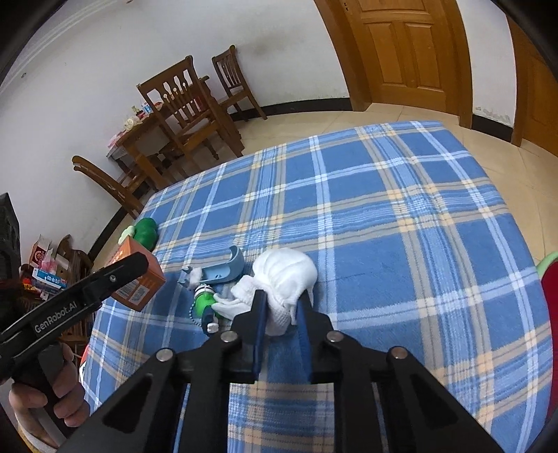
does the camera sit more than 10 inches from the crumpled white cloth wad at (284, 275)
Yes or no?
no
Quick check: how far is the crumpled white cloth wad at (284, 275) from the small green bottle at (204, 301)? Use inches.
2.9
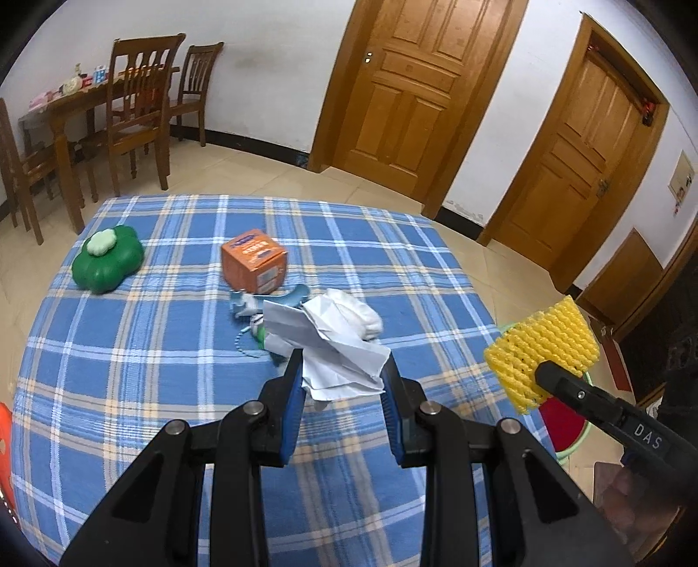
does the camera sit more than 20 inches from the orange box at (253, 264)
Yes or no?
no
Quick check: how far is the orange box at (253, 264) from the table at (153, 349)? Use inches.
4.6
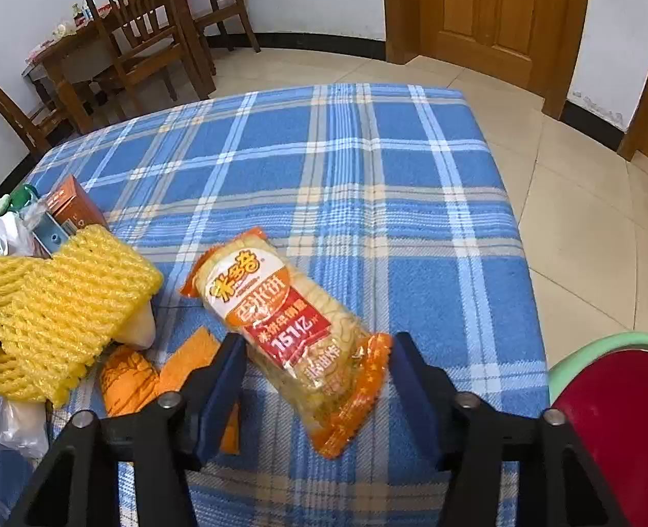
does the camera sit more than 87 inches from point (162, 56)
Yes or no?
no
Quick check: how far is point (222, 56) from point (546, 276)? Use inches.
95.2
